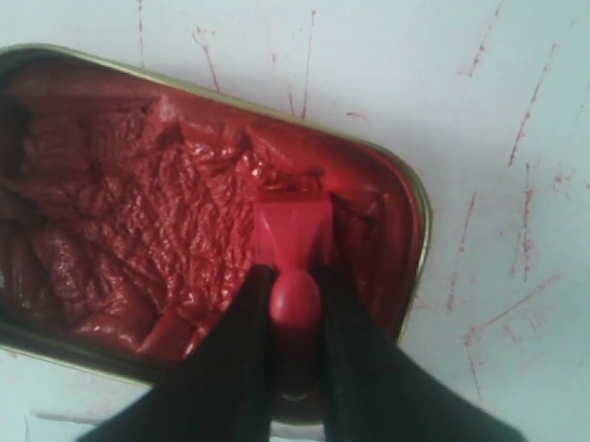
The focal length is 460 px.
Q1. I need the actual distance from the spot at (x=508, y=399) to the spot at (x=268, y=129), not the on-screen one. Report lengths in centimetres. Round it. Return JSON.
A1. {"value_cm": 12}

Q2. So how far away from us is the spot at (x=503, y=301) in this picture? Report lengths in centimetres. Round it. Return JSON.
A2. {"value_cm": 15}

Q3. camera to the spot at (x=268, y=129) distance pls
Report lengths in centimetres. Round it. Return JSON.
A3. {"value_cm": 12}

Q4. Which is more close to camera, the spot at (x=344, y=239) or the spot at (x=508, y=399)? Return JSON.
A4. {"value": "spot at (x=344, y=239)"}

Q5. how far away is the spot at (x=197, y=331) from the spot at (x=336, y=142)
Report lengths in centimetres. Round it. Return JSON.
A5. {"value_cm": 7}

